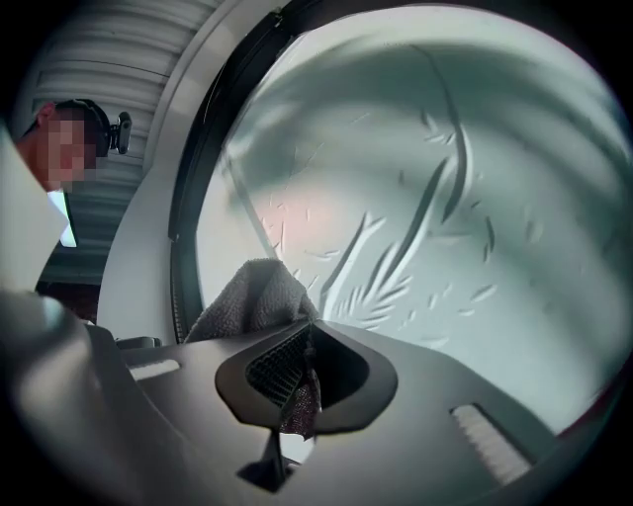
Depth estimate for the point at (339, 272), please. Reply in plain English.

Roughly 3.8 in from the viewpoint.

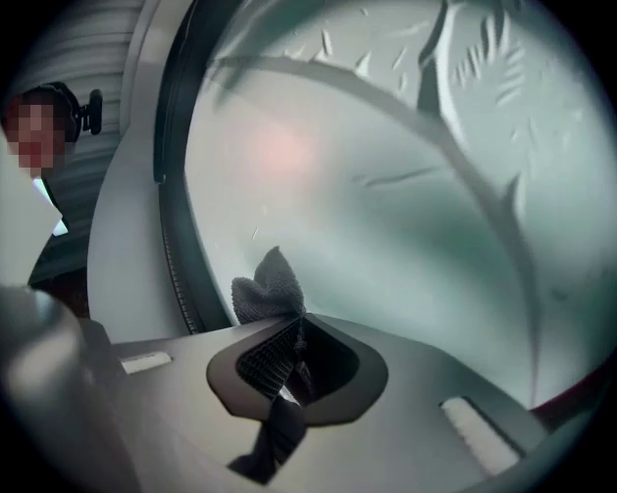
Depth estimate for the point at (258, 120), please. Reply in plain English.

Roughly 4.0 in from the viewpoint.

